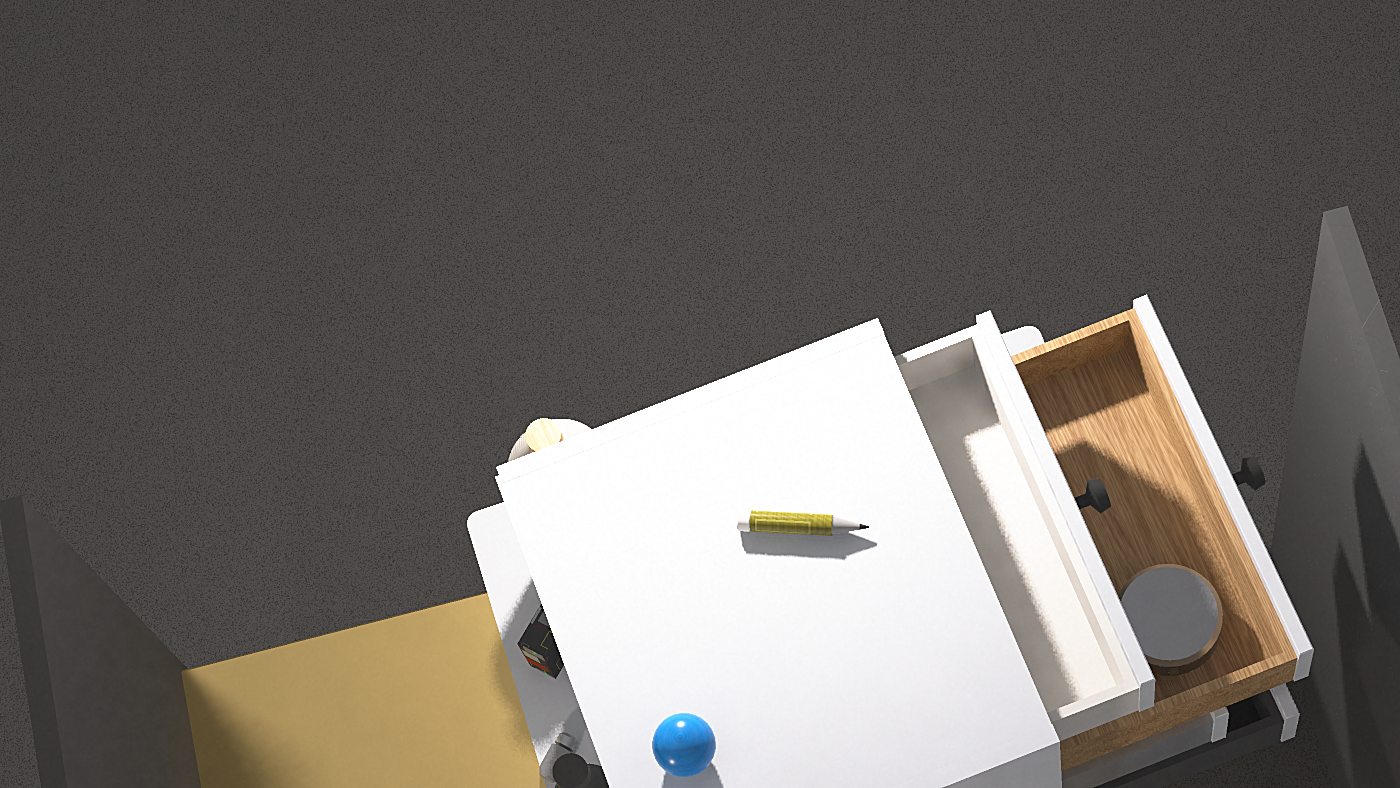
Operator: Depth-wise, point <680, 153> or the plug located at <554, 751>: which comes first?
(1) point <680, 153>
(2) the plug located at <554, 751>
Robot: (2)
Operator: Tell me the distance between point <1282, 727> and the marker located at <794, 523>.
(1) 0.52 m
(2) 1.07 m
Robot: (1)
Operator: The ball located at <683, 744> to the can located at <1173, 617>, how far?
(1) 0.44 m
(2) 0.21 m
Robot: (1)
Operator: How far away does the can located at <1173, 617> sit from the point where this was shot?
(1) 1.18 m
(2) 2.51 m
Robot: (2)
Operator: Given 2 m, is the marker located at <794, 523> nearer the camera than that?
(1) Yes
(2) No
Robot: (2)
